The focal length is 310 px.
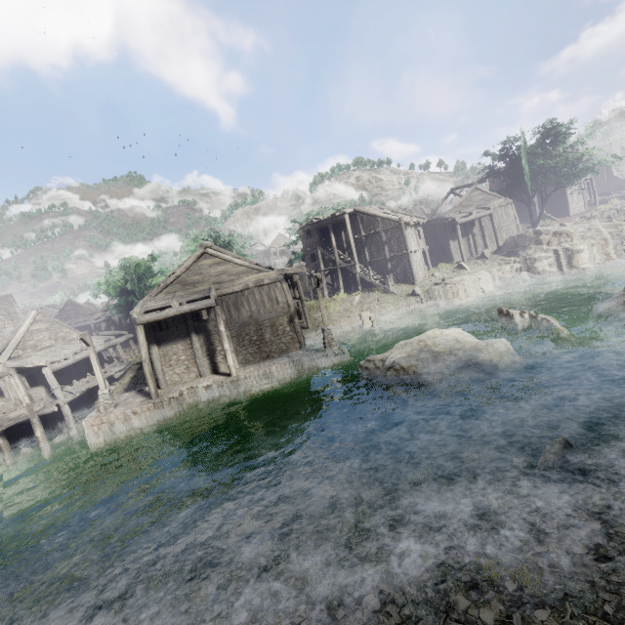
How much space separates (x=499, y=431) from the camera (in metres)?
9.35

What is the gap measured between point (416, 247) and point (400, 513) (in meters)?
29.4

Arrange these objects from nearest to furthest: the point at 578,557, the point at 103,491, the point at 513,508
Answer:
the point at 578,557 → the point at 513,508 → the point at 103,491

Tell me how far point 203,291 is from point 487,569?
19.5m

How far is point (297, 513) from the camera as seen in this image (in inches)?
323

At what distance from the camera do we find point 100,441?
1741cm

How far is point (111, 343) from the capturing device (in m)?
27.7

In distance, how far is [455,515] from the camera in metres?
6.52

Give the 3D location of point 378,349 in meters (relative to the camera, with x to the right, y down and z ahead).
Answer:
(4.40, 2.44, 20.84)

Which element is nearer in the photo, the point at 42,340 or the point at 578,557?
the point at 578,557

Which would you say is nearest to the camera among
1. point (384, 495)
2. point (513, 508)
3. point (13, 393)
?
point (513, 508)

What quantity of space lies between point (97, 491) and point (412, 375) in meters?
13.8

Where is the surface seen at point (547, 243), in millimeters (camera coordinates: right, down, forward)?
(22700, -6654, 30203)

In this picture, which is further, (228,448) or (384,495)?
(228,448)

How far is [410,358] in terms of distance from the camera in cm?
1373

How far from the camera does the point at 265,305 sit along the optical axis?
2211 centimetres

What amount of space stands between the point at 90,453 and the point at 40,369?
9.94 m

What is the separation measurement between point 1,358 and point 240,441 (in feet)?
59.2

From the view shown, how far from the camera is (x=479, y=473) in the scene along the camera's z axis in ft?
25.3

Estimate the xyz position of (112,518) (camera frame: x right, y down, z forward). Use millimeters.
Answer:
(-6710, 6907, 10500)

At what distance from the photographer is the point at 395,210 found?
36312 millimetres

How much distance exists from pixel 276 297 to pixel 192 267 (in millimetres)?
5926

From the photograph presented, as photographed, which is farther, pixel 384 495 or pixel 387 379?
pixel 387 379
